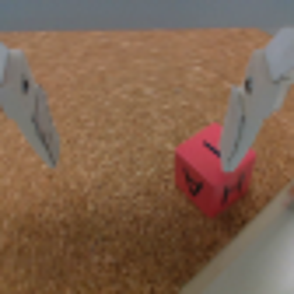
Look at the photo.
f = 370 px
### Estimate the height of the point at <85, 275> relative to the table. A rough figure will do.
0 inches

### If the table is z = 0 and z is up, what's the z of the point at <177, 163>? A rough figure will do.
1 inch

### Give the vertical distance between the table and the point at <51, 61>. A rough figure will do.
0 inches

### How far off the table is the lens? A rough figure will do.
8 inches

